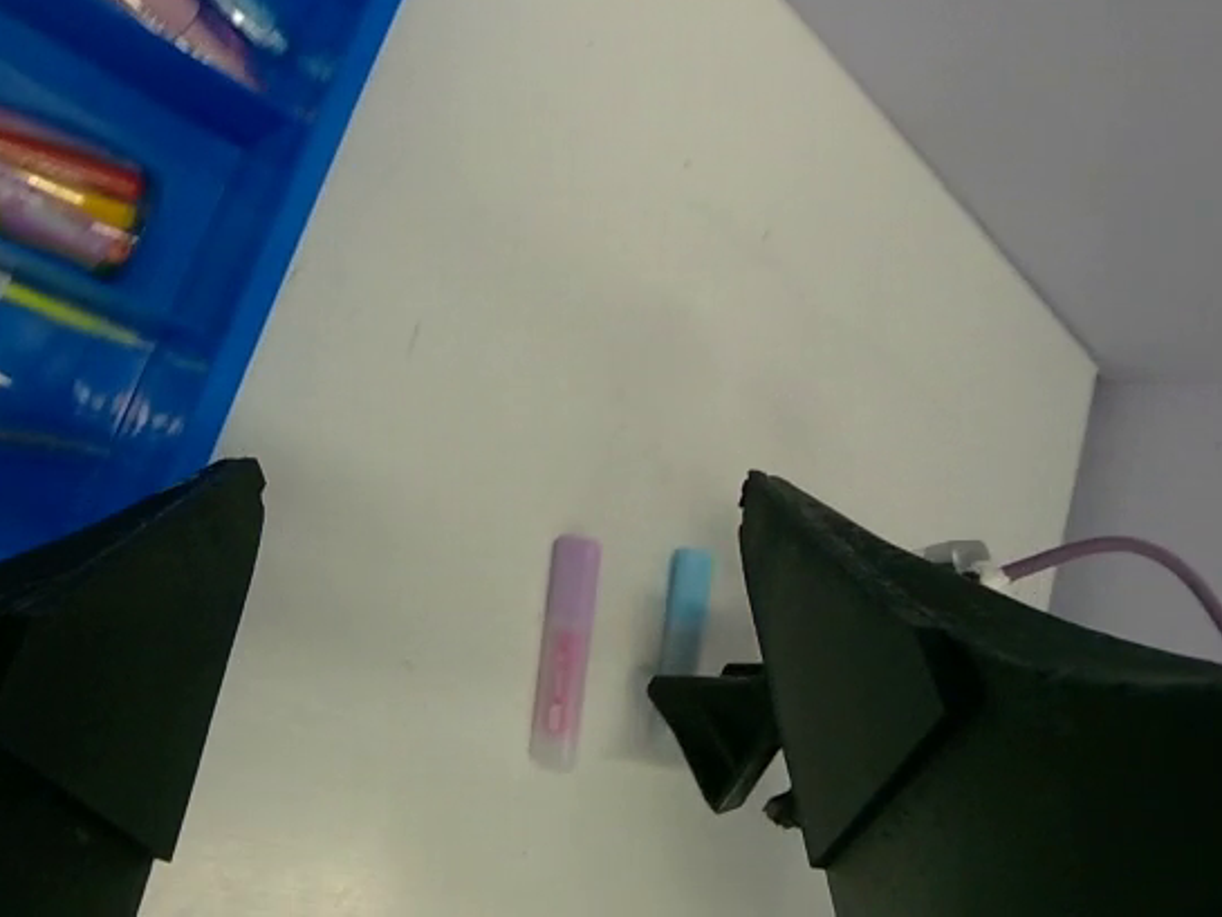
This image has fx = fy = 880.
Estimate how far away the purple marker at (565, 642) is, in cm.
46.7
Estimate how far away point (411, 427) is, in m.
0.41
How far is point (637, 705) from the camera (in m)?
0.50
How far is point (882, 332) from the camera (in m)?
0.64
